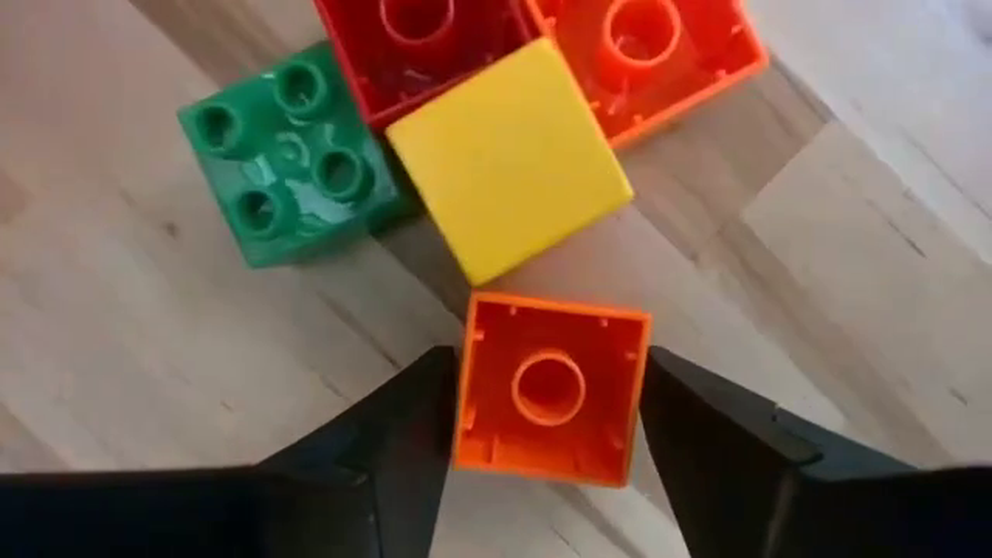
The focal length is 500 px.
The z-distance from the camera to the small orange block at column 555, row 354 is 9.1 centimeters.
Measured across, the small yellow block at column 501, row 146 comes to 3.0 centimeters.
